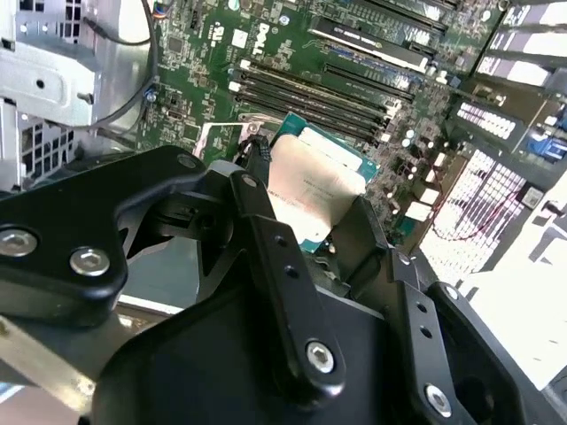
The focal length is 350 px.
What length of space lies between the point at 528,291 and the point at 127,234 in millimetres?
544

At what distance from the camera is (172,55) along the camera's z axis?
0.315 metres

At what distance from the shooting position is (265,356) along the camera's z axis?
0.067m

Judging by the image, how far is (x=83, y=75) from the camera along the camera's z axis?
9.67 inches

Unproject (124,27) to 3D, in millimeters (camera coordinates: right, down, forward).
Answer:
(-143, -166, 315)

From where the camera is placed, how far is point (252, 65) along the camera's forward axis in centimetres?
31.1

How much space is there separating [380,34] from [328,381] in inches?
12.51

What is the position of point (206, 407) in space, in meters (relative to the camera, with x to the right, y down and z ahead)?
(-0.012, 0.031, 0.054)

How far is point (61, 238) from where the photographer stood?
66mm

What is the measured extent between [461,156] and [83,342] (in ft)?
1.146

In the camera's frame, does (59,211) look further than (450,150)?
No

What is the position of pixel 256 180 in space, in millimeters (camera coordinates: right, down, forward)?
(-9, -10, 117)

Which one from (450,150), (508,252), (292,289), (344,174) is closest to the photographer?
(292,289)

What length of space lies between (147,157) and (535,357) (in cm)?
65.2

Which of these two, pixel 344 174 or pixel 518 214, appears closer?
pixel 344 174

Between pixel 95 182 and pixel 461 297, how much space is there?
0.372ft

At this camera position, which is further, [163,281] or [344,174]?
[163,281]

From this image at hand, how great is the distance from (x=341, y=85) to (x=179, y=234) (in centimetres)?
26.6

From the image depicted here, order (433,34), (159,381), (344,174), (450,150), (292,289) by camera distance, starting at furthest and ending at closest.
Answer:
(450,150), (433,34), (344,174), (292,289), (159,381)

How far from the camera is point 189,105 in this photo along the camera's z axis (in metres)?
0.335

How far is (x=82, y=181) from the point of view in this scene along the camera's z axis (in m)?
0.082

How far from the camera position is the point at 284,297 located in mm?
72

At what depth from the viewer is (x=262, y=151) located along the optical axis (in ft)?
0.468
